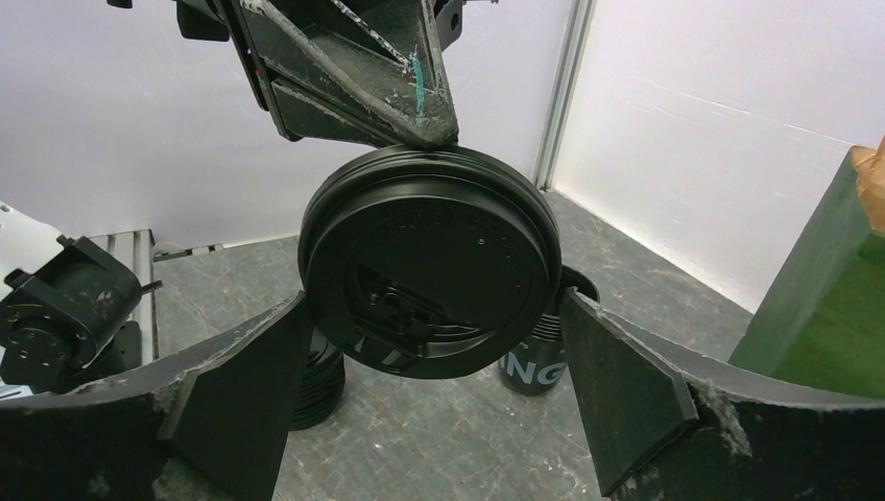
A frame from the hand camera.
I want to know the distance between the gripper fingertips and the black lid seen at [428, 245]. Give it in inches. Answer: 1.1
Looking at the image, is the green paper bag seen at [812, 343] situated on the gripper's left or right? Answer: right
Would the green paper bag seen at [812, 343] remain out ahead of the end effector after it moves 1 in forward? True or false? Answer: True
